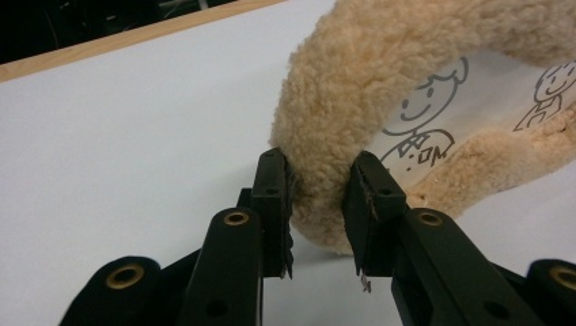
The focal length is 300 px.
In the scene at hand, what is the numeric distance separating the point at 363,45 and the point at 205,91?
201 mm

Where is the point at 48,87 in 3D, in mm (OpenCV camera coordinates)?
(-235, -74, 287)

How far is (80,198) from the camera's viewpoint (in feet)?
0.641

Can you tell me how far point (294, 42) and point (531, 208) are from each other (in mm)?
235

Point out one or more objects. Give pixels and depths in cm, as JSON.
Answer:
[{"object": "fleece cloth", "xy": [381, 61], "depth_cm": 8.1}]

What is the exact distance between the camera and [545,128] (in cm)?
16.5

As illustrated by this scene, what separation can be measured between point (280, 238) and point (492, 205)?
0.143 meters

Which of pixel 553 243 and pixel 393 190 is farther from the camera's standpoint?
pixel 553 243

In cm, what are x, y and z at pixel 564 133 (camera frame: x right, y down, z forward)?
(15.5, -1.6, 16.3)

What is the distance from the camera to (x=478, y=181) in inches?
5.74

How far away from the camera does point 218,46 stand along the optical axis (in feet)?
1.000

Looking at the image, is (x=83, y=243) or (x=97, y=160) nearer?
(x=83, y=243)

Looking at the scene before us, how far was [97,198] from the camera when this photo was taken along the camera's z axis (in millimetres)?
194

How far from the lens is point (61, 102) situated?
0.885ft

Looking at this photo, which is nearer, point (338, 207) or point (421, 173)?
point (338, 207)

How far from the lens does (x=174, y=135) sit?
0.743 feet

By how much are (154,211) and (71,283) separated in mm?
55

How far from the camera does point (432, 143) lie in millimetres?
132
